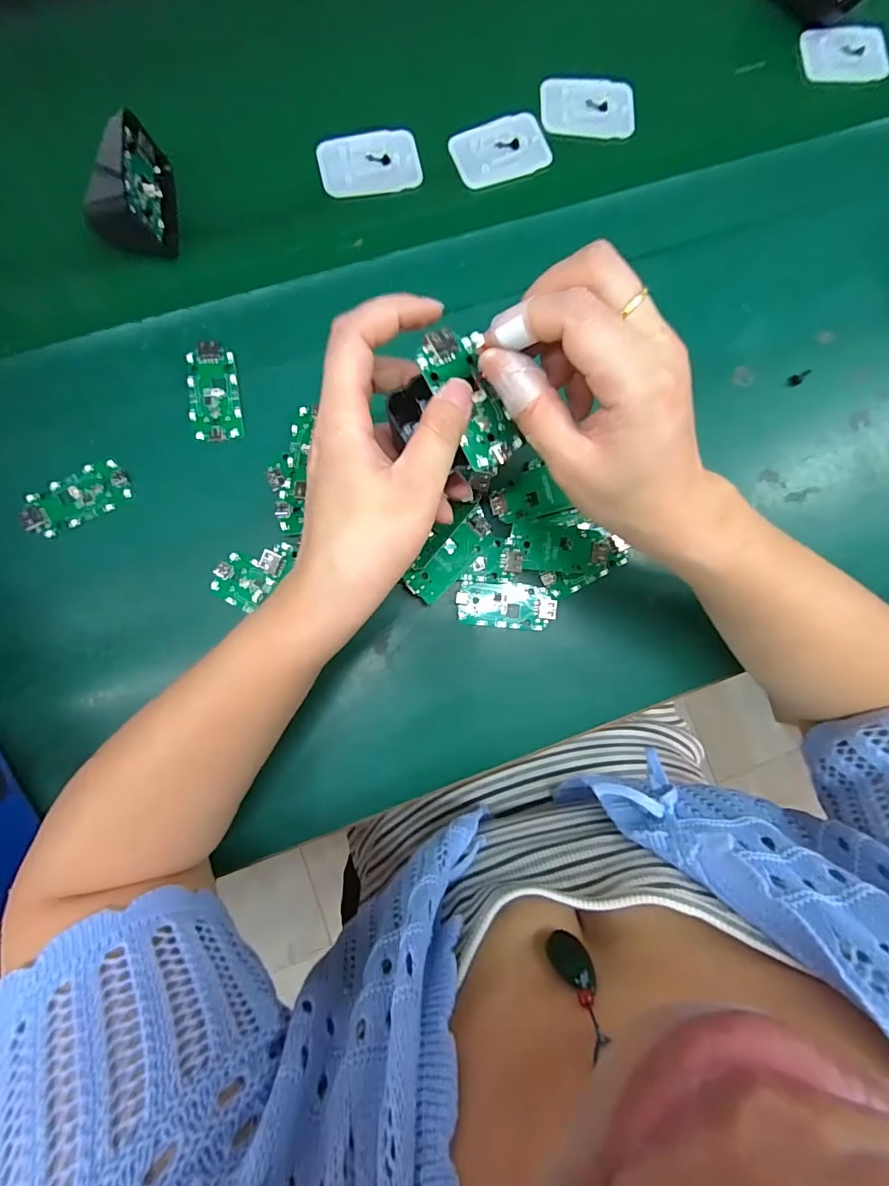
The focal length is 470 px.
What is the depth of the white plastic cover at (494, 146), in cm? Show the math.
Opposite edges: (456, 169), (544, 135)
True span ≈ 6.8 cm
Span in the image = √((544 - 456)² + (169 - 135)²) = 94 px
Depth = focal length × true span / span in the image = 470 × 6.8 / 94 = 34.0 cm
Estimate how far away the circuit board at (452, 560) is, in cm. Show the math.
Opposite edges: (481, 507), (416, 597)
True span ≈ 7.0 cm
Span in the image = √((481 - 416)² + (597 - 507)²) = 111 px
Depth = focal length × true span / span in the image = 470 × 7.0 / 111 = 29.6 cm
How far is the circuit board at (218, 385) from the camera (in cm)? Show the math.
Opposite edges: (207, 341), (218, 443)
True span ≈ 6.6 cm
Span in the image = √((218 - 207)² + (443 - 341)²) = 103 px
Depth = focal length × true span / span in the image = 470 × 6.6 / 103 = 30.1 cm
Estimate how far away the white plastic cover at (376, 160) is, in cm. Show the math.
Opposite edges: (319, 174), (419, 157)
True span ≈ 7.2 cm
Span in the image = √((419 - 319)² + (174 - 157)²) = 101 px
Depth = focal length × true span / span in the image = 470 × 7.2 / 101 = 33.5 cm
